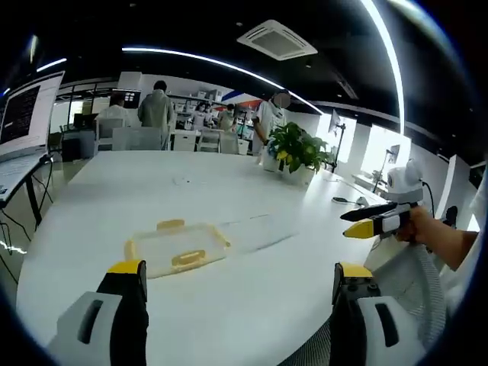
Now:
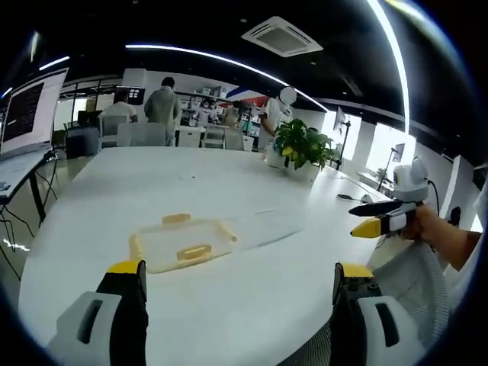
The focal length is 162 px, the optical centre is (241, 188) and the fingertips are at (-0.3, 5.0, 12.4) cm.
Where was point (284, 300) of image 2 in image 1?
[280, 303]
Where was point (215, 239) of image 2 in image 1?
[209, 244]
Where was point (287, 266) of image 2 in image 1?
[282, 270]
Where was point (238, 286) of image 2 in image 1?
[233, 290]
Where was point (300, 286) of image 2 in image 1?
[295, 289]
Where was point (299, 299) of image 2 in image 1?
[295, 302]
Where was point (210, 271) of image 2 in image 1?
[206, 276]
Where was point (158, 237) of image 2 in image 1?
[154, 242]
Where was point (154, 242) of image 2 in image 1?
[150, 248]
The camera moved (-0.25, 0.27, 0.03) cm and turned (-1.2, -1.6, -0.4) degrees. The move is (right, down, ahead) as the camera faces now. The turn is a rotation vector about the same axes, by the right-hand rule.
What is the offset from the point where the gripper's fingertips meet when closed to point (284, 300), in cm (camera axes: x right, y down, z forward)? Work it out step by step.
Same point in image 1: (280, 303)
Lens distortion: too large to triangulate
Depth by eye ≈ 20.2 cm
Right of the camera ≈ 6.7 cm
Down from the camera ≈ 17.3 cm
Offset = (right, down, depth) - fingertips = (6.7, 17.3, 20.2) - (-0.3, 5.0, 12.4) = (7.0, 12.3, 7.8) cm
Between the fingers? no
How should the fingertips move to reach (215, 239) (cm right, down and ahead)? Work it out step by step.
Same point in image 1: (209, 244)
Lens distortion: small
Without the rotation = (209, 244) rotated by (1.2, 1.6, 0.4) degrees = (214, 240)
Parallax in x = 214 - 215 = -1 px, too small to triangulate
Depth by eye ≈ 31.2 cm
Right of the camera ≈ -5.2 cm
Down from the camera ≈ 10.1 cm
Offset = (right, down, depth) - fingertips = (-5.2, 10.1, 31.2) - (-0.3, 5.0, 12.4) = (-4.9, 5.1, 18.8) cm
Between the fingers? no
